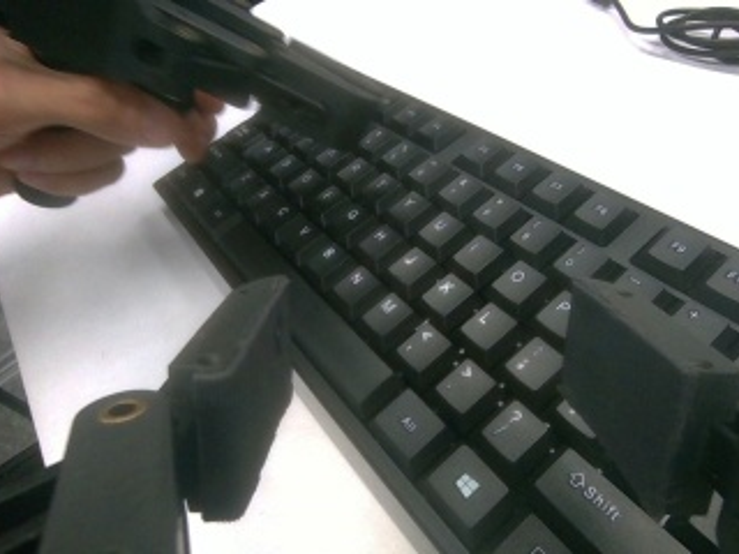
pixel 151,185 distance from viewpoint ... 29.9 cm
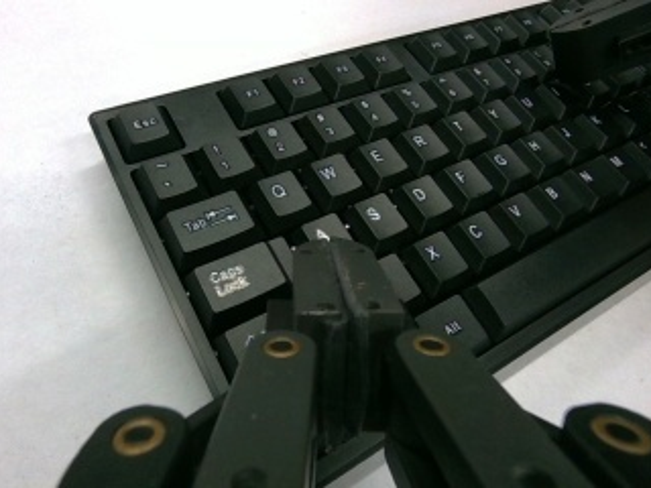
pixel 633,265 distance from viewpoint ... 15.7 cm
